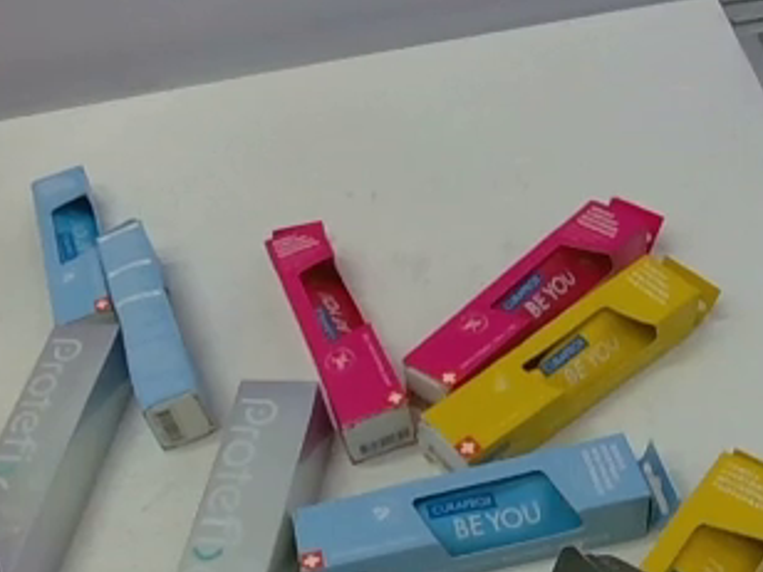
> If this image were split down the middle into two tiles, which tile would lack the yellow carton at (632, 318), left or right?
left
> A person stands in front of the camera, facing it. Which of their hands, right or left, is nearer to the yellow carton at (632, 318)?
left
